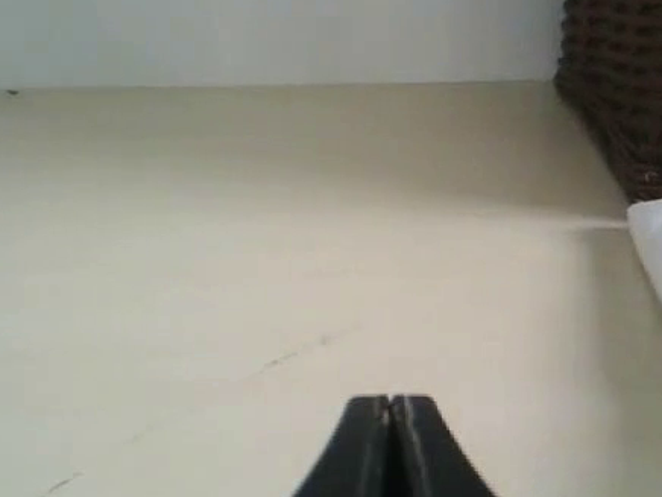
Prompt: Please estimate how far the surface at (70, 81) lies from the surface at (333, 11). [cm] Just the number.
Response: 23.7

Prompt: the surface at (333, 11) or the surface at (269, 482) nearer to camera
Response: surface at (269, 482)

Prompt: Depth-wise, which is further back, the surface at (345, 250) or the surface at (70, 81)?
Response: surface at (70, 81)

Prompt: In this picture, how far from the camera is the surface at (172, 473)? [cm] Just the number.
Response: 32.7

